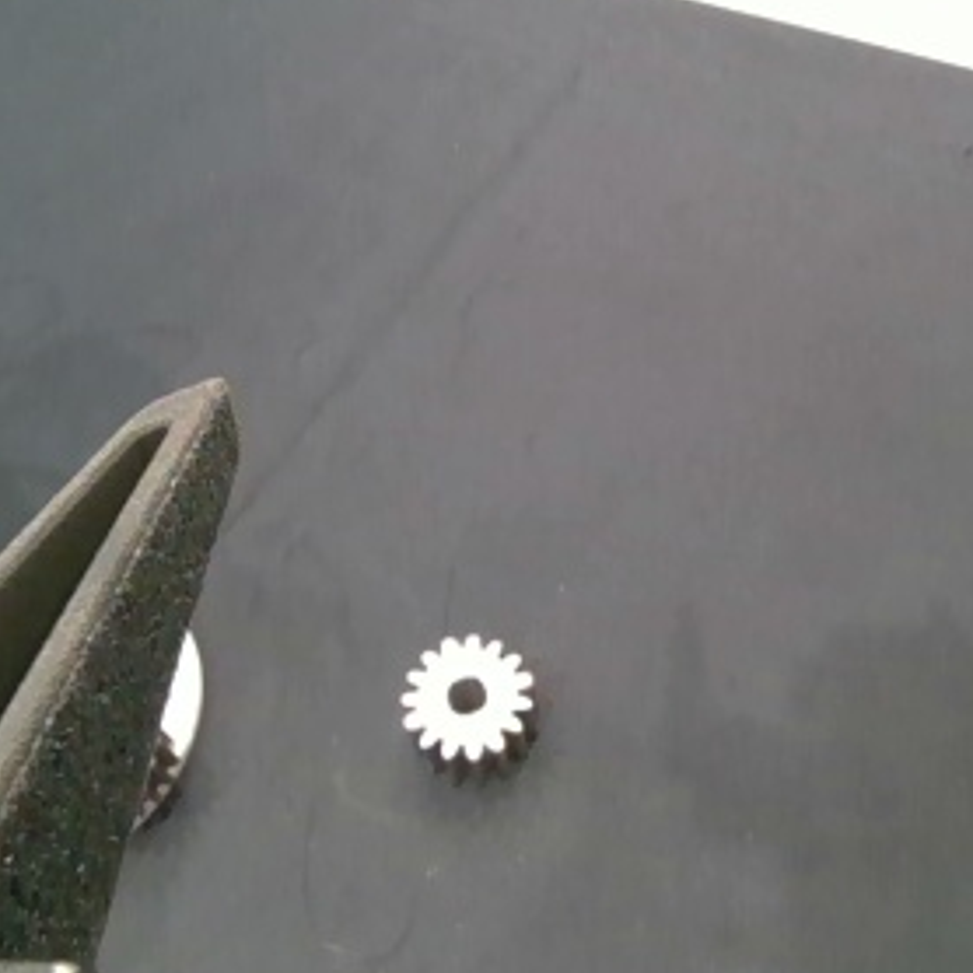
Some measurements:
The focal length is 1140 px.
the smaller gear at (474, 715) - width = 48 mm.
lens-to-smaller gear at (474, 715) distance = 439 mm.
